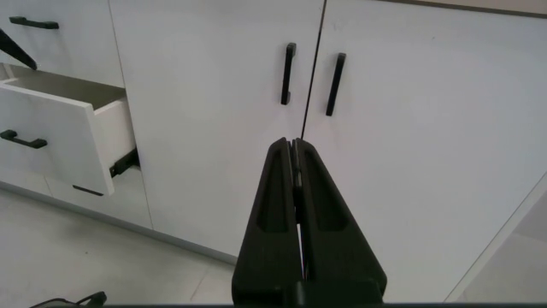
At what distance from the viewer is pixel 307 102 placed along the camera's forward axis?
520mm

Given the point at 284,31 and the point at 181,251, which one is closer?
the point at 284,31

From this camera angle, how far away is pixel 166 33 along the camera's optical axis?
519 millimetres

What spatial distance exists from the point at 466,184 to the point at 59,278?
3.370 ft

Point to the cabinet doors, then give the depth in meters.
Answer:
(223, 102), 0.564 meters

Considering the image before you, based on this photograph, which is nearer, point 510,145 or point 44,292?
point 510,145

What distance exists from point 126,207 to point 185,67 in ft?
1.688

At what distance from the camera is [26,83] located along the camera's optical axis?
0.703 meters

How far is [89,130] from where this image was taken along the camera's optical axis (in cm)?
55.2

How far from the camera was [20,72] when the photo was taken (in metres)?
0.689

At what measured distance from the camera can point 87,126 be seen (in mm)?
547

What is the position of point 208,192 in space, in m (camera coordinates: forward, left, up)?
(0.718, 0.159, -0.097)

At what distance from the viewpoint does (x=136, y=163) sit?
2.318 feet

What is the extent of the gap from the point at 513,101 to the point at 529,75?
0.041 meters

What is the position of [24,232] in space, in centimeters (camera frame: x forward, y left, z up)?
(86.7, 77.0, -24.0)

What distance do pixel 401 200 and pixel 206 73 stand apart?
18.77 inches

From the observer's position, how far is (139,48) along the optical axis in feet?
1.814

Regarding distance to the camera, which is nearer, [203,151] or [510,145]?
[510,145]
